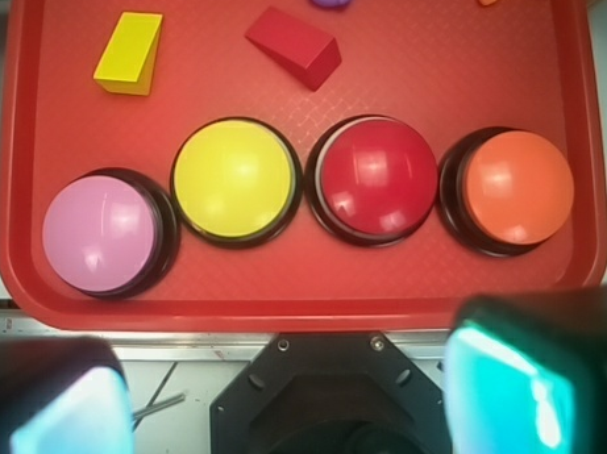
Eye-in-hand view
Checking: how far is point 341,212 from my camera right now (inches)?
10.3 in from the camera.
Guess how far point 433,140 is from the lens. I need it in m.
It's about 0.293 m away.
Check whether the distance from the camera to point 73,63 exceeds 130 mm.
Yes.
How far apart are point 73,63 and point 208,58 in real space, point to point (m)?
~0.095 m
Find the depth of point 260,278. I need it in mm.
About 282 mm.
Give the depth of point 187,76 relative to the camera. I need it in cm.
The depth is 28.8 cm.
